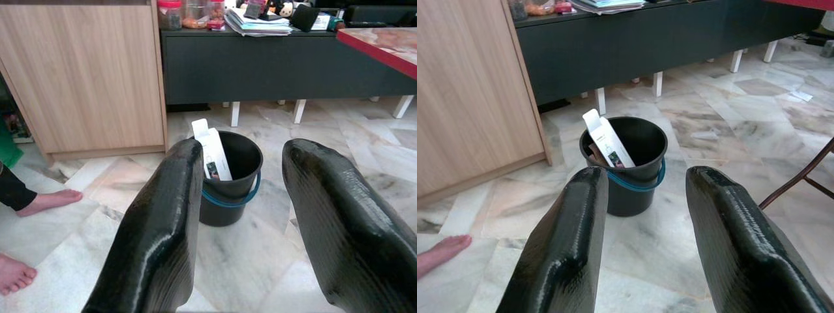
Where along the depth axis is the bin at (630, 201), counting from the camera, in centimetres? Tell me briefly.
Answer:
The bin at (630, 201) sits about 89.4 centimetres away.
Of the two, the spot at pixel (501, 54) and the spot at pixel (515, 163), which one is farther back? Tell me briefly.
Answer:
the spot at pixel (515, 163)
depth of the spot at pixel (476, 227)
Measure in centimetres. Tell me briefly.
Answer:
Roughly 94.3 centimetres from the viewpoint.
